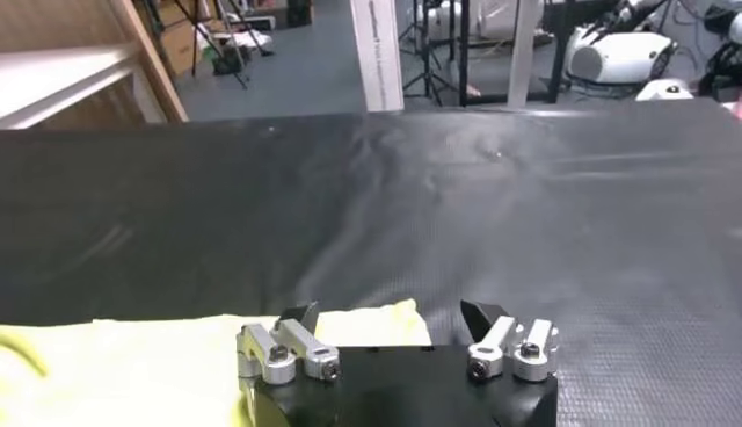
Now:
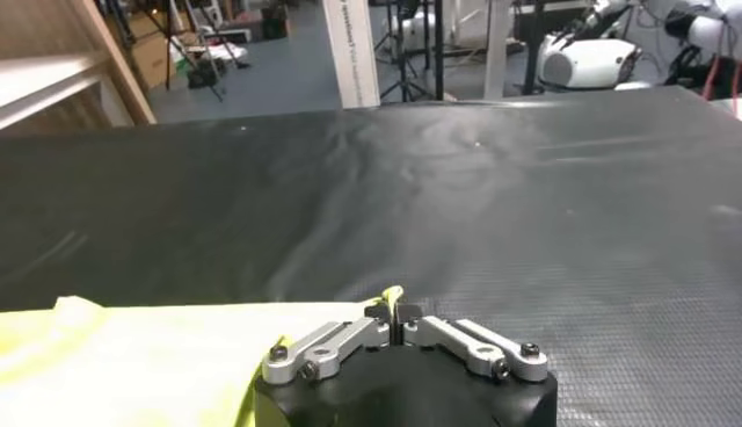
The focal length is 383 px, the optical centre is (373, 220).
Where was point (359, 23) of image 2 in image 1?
[385, 19]
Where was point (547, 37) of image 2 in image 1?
[578, 30]
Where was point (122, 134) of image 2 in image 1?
[157, 131]
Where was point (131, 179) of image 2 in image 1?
[167, 176]
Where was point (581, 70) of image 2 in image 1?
[612, 64]
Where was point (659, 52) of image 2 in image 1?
[696, 47]
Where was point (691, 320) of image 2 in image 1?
[698, 344]
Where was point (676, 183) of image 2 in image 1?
[695, 203]
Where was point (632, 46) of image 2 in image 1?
[667, 40]
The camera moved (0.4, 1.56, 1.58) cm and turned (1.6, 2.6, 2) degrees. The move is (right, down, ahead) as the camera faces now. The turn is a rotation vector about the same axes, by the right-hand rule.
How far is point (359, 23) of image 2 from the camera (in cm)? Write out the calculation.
Same point in image 1: (385, 19)
Lens distortion: small
Without the rotation = (385, 19) rotated by (-1.6, -2.6, -2) degrees = (361, 32)
Shift in y = 32 − 23 = 9 px, too small to triangulate
Estimated depth ≈ 100.2 cm
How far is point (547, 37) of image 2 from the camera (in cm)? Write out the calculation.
Same point in image 1: (578, 30)
Lens distortion: small
Without the rotation = (578, 30) rotated by (-1.6, -2.6, -2) degrees = (547, 41)
Shift in y = 41 − 37 = 4 px, too small to triangulate
Estimated depth ≈ 258.6 cm
